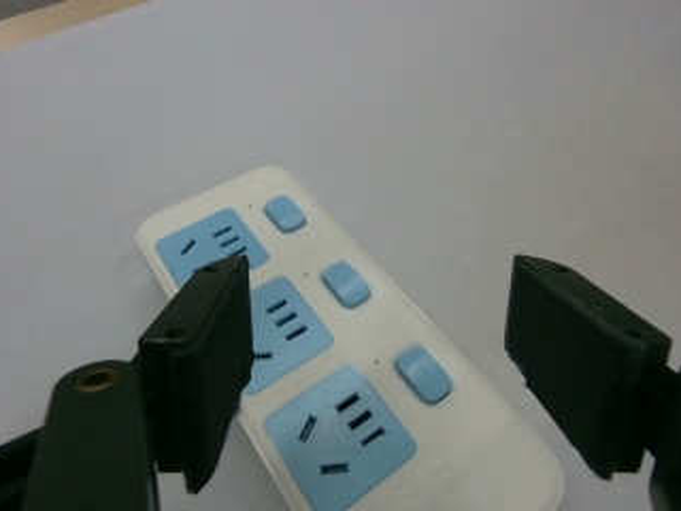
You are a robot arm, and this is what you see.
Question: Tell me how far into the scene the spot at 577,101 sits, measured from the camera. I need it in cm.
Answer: 29.4

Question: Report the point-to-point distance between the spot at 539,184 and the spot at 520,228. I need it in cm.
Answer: 3.6

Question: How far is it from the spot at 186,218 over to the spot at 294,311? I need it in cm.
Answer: 6.4

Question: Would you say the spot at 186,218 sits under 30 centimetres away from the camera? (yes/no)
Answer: yes

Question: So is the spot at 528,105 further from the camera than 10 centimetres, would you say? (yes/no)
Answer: yes

